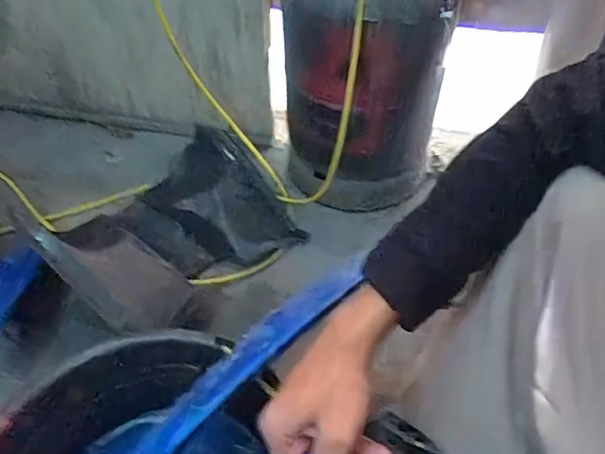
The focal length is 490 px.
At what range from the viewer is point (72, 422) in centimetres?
54.1

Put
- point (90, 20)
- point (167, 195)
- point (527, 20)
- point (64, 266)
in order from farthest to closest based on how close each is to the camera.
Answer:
1. point (90, 20)
2. point (527, 20)
3. point (167, 195)
4. point (64, 266)

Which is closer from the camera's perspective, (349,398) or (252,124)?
(349,398)

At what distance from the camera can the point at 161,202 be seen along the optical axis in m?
0.901

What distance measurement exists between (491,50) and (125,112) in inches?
34.10

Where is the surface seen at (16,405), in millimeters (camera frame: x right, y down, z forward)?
(-292, 183, 504)

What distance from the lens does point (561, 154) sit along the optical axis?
327mm

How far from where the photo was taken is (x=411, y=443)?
2.090 ft

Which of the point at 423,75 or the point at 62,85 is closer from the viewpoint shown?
the point at 423,75

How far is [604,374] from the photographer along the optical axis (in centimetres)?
31.6

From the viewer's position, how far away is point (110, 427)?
0.565 meters

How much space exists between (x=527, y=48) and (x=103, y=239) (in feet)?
2.990

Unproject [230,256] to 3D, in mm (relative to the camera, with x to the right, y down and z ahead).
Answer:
(-131, 54, 896)

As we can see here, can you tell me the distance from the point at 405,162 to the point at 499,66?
0.318 m

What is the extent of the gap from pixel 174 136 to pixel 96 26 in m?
0.295

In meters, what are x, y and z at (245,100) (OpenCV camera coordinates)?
(-0.127, -0.283, 1.100)

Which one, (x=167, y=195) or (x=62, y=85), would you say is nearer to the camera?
(x=167, y=195)

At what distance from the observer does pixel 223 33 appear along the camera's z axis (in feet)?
3.374

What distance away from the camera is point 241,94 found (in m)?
1.097

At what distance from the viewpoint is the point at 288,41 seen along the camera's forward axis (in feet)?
2.902

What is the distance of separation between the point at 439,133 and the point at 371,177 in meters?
0.298

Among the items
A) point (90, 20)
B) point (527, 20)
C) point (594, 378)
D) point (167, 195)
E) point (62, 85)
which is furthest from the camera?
point (62, 85)

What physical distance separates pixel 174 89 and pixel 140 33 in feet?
0.452
